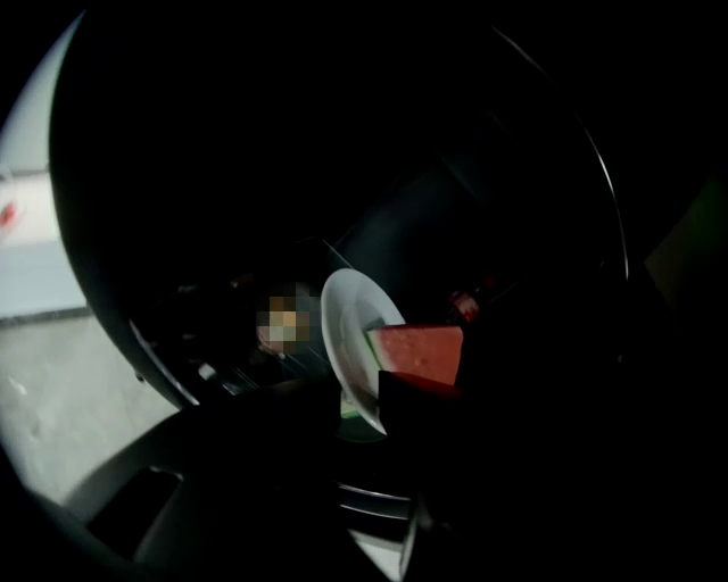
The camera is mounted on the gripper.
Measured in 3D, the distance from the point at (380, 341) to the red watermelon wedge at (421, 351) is 32 mm.
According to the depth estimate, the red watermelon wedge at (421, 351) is 119 mm from the camera.
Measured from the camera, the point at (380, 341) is 131 mm away.
